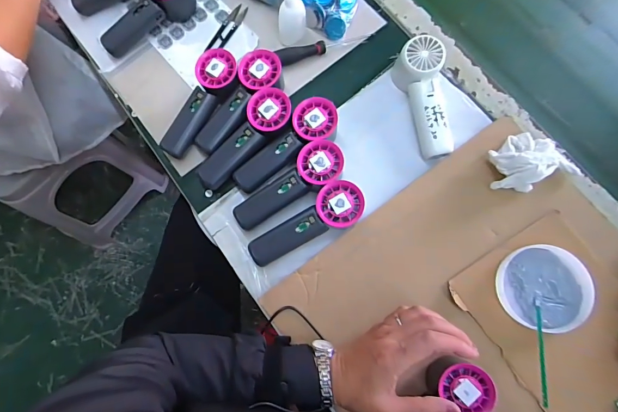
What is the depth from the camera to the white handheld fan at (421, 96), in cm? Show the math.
Edges: (417, 35), (427, 160)
Real size across the line of sight ≈ 16.5 cm
Size in the image = √((427 - 417)² + (160 - 35)²) = 125 px
Focal length ≈ 350 px
Distance = focal length × real size / size in the image = 350 × 16.5 / 125 = 46.2 cm
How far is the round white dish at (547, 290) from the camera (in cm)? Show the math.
Edges: (495, 289), (595, 289)
Real size across the line of sight ≈ 11.9 cm
Size in the image = 595 - 495 = 100 px
Distance = focal length × real size / size in the image = 350 × 11.9 / 100 = 41.6 cm
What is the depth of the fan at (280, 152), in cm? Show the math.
Edges: (233, 177), (336, 108)
Real size across the line of sight ≈ 16.6 cm
Size in the image = √((336 - 233)² + (177 - 108)²) = 124 px
Distance = focal length × real size / size in the image = 350 × 16.6 / 124 = 46.9 cm
